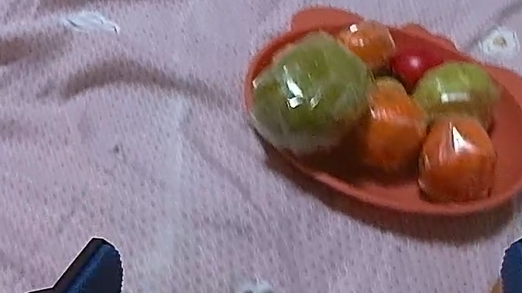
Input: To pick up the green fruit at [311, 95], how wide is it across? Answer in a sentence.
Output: A grasp on the green fruit at [311, 95] requires a jaw opening of about 0.042 m.
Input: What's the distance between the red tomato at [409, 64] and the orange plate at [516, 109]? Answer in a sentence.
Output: The estimated distance from the orange plate at [516, 109] to the red tomato at [409, 64] is 0.067 m.
